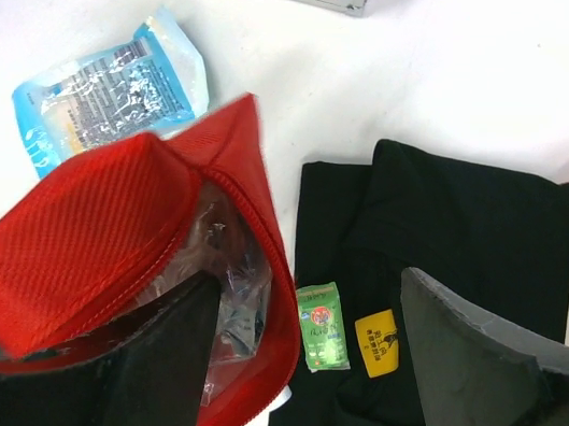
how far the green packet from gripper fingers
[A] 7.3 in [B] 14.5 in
A
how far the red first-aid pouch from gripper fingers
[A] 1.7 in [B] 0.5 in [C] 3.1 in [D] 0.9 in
C
